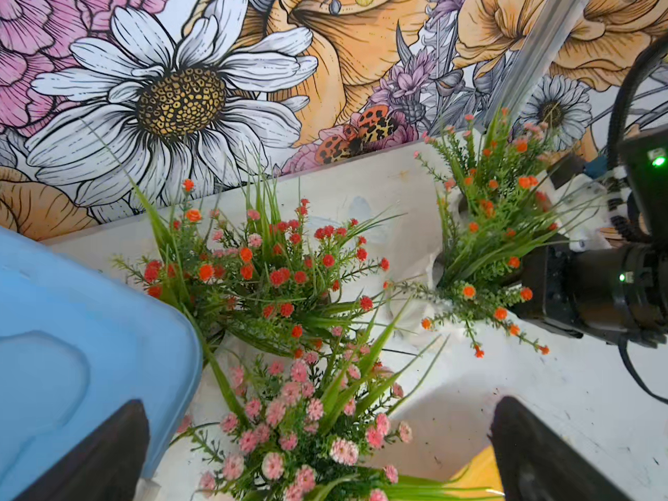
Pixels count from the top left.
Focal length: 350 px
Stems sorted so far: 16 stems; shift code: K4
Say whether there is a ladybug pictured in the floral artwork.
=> Yes, there is.
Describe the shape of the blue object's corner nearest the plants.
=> Rounded
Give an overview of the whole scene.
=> Clusters of small artificial-looking flowers with green leaves sit on a white surface, in front of a backdrop illustrated with large blooms. A light blue plastic object is on the left, and black robotic equipment with green lights and cables is on the right. Two dark, blurry gripper fingers show at the bottom edge.
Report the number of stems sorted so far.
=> 16 stems
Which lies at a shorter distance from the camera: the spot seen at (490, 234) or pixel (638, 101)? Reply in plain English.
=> In this photo, of the spot seen at (490, 234) and pixel (638, 101), the one closer to the camera is the spot seen at (490, 234).
